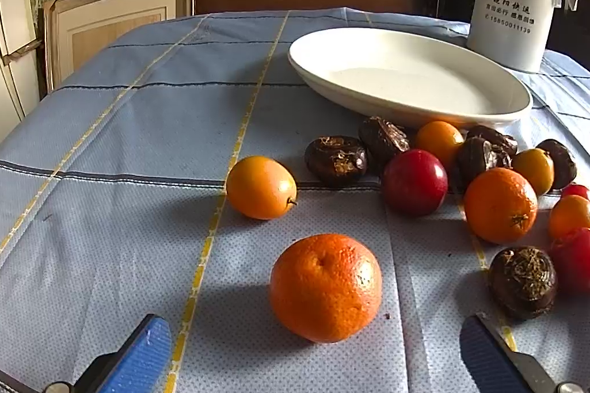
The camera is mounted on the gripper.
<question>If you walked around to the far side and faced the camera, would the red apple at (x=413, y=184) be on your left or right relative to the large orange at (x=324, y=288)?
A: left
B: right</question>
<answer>A: left</answer>
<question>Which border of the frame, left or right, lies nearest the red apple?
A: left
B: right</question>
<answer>B: right</answer>
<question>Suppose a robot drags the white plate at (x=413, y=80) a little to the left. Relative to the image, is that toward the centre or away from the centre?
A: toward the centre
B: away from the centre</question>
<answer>A: toward the centre</answer>
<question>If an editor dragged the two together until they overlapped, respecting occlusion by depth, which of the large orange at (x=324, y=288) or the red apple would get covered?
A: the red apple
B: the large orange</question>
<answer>A: the red apple</answer>
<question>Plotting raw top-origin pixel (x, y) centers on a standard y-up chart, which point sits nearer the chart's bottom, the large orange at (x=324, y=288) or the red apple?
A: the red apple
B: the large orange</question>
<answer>A: the red apple</answer>
